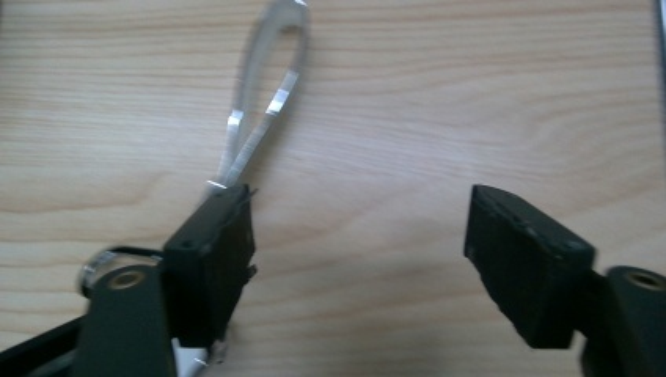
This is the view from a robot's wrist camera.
Where along the depth axis is the surface at (406, 91), counting from the camera? I need it in meters.
Answer: 0.137
Where along the depth axis is the surface at (173, 201), counting from the camera? I need it in meters.
Answer: 0.134
Where along the depth axis is the surface at (563, 209), counting from the camera? I need it in meters.
Answer: 0.130
Where along the depth axis is the surface at (498, 261), counting from the camera? I need it in meters.
Answer: 0.083
Where along the depth axis is the surface at (176, 35), counting from the camera? I need it in meters.
Answer: 0.143
Where along the depth axis is the surface at (581, 178), counting from the camera? I need it in meters.
Answer: 0.131
Camera distance of the surface at (599, 139)? I need it in meters.
Answer: 0.133
What is the Euclidean distance between the surface at (406, 91) and the surface at (563, 209)? I need it in meters.
Answer: 0.076
